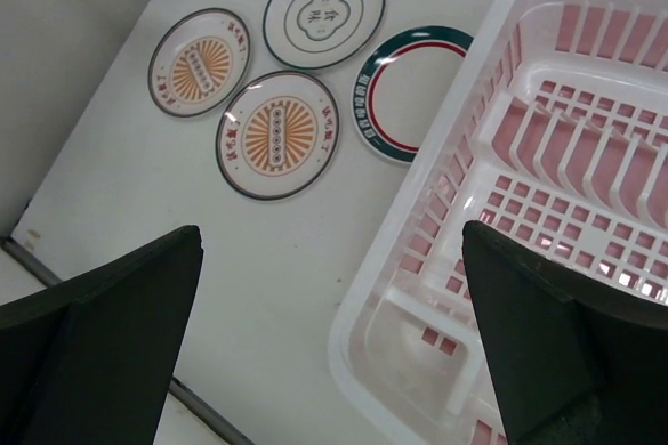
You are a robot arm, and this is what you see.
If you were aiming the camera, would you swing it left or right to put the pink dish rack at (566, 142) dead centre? right
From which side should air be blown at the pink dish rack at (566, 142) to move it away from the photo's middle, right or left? left
